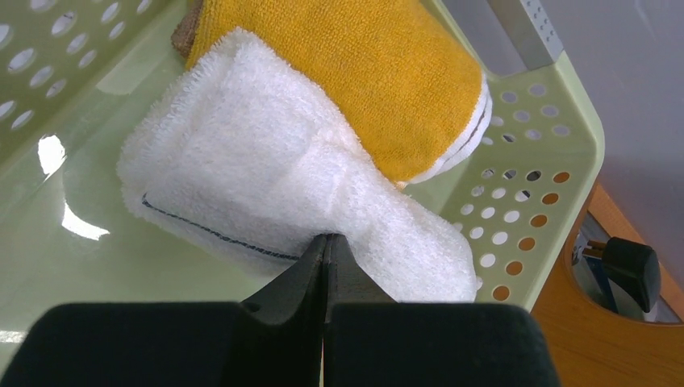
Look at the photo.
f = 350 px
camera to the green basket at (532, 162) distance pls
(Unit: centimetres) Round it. ~21 centimetres.
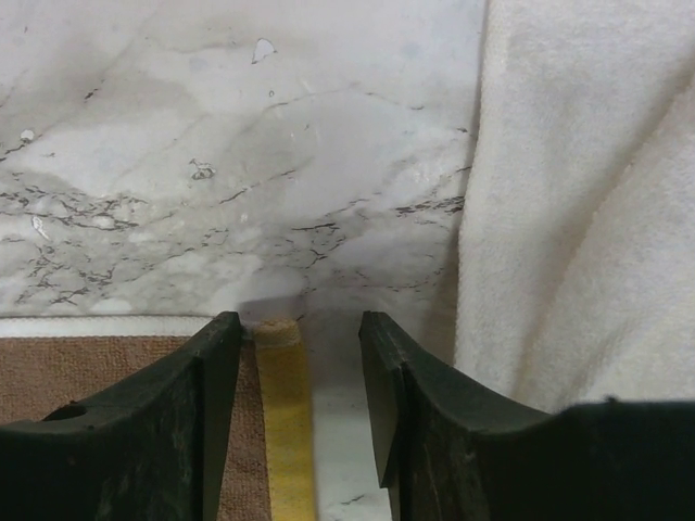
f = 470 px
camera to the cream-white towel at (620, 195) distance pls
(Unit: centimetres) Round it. ~13 centimetres.
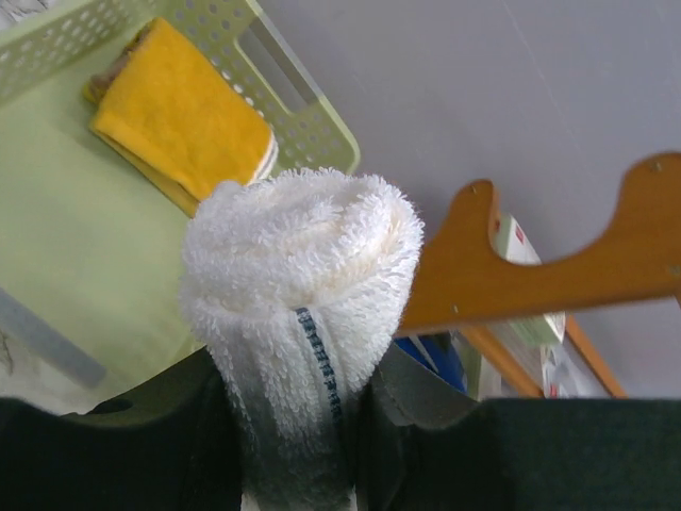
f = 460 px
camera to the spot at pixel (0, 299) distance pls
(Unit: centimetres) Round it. ~19 centimetres.
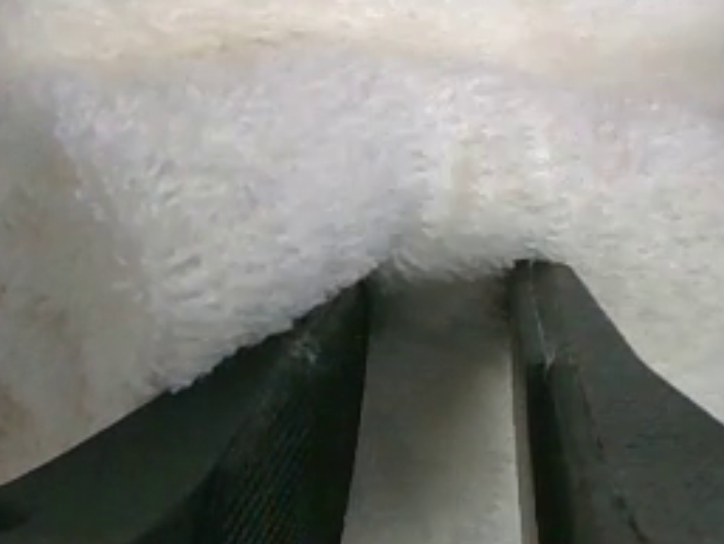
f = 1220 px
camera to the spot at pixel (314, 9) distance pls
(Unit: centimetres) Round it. ~14 centimetres.
